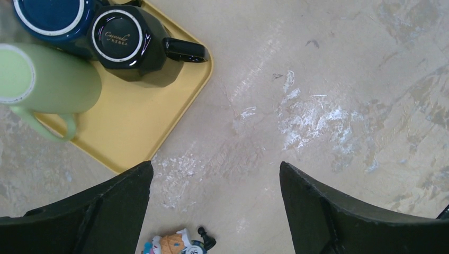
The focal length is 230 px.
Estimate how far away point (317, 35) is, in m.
0.33
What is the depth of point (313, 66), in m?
0.33
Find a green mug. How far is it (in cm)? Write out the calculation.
Location: (50, 82)
Opposite edges: (29, 124), (57, 50)
Size in the image = √((57 - 29)² + (124 - 50)²) = 79 px
Actual size ≈ 8.8 cm
Depth = focal length × actual size / size in the image = 230 × 8.8 / 79 = 25.6 cm
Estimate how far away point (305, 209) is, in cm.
10.0
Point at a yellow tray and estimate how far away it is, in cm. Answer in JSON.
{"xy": [126, 125], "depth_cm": 32.8}
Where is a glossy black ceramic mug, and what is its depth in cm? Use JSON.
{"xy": [139, 53], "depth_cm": 21.1}
